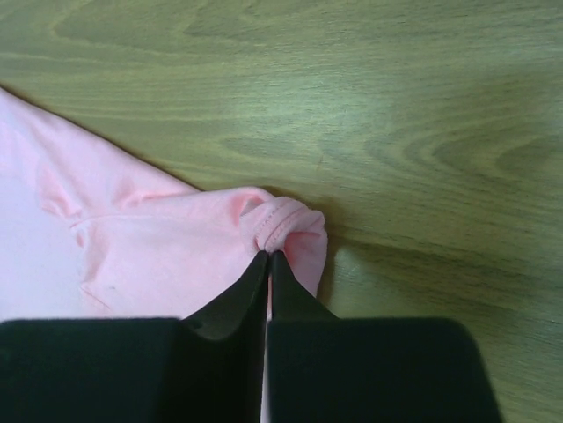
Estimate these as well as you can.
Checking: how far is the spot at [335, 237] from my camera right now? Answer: Around 16.8 cm.
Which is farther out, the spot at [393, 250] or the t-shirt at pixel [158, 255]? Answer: The t-shirt at pixel [158, 255].
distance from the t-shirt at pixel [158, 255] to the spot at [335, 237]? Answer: Around 13.0 cm.
